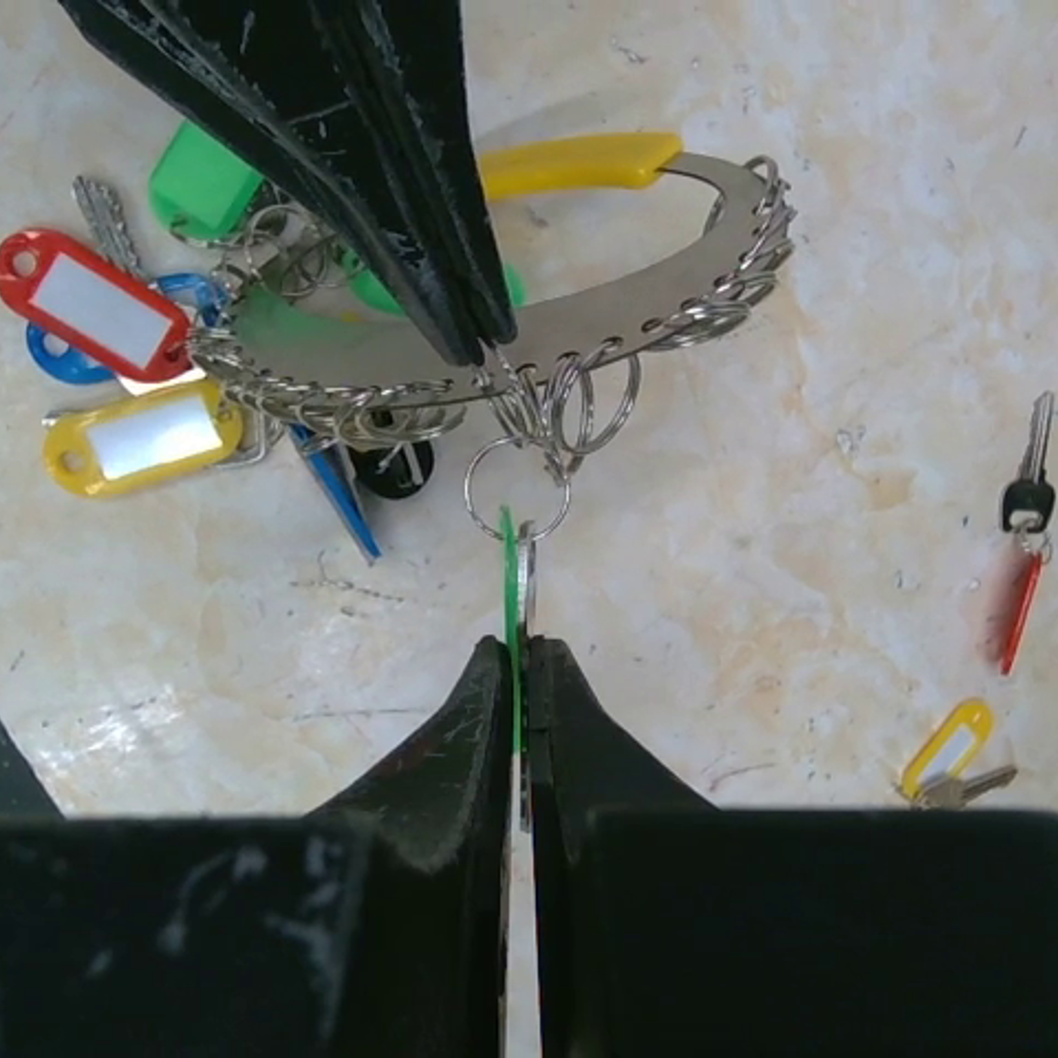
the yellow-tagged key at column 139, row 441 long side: 4.9 centimeters.
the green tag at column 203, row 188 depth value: 20.4 centimeters.
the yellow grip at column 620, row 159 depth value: 22.9 centimeters.
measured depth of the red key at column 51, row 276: 20.4 centimeters.
